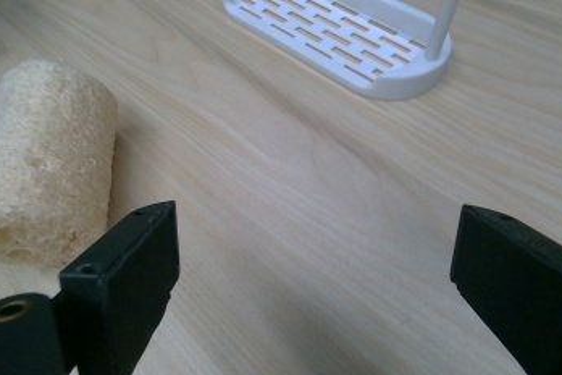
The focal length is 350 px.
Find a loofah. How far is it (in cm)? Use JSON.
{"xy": [42, 189], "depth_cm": 13.0}
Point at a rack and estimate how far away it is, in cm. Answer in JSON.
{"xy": [351, 49], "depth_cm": 21.7}
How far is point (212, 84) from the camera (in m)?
0.21
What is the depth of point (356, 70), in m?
0.21
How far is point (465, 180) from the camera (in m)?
0.17
